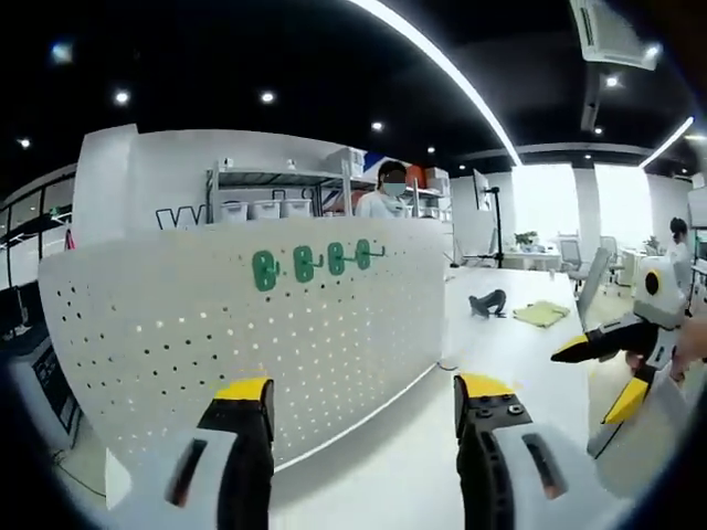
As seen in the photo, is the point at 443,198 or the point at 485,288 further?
the point at 443,198

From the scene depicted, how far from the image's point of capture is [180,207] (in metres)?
1.865

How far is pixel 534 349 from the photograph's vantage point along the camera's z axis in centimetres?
51.1

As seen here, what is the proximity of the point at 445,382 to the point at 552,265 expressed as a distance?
3.064 m

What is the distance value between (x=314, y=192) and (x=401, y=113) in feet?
5.890

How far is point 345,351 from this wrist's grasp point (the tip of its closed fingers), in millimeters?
225

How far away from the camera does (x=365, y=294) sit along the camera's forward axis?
1.173 ft

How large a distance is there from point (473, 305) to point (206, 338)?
88.0cm

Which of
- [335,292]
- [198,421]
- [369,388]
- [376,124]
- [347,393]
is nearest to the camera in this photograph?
[198,421]

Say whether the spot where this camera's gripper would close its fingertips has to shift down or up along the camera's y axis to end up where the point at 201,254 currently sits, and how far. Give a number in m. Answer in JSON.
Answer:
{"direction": "up", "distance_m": 0.066}

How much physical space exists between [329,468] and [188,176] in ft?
9.025

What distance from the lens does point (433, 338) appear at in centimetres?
53.2

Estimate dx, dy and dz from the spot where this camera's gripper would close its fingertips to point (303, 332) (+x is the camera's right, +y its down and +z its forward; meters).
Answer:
(-0.069, 0.030, 0.161)

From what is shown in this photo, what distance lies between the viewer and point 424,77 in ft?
6.632

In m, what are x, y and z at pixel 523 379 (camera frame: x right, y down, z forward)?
(0.386, 0.257, 0.405)

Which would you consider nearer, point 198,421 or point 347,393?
point 198,421

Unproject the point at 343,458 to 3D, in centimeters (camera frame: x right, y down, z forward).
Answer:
(-2.6, 30.6, 28.8)

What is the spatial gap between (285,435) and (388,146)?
177.54 inches

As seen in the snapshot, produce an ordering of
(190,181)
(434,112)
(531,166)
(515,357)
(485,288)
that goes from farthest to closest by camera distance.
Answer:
(531,166) > (434,112) > (190,181) > (485,288) > (515,357)

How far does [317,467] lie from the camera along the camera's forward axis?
0.267 meters

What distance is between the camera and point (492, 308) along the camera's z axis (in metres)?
0.878

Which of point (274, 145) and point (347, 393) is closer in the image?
point (347, 393)

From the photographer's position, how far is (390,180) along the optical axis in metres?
1.802

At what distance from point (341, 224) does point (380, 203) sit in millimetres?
1518

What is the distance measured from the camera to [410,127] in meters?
3.328

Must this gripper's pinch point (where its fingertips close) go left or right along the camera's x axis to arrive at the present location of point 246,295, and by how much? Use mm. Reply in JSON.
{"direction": "left", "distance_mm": 120}

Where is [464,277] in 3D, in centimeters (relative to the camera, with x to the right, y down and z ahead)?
(74.1, 5.3, 152.7)
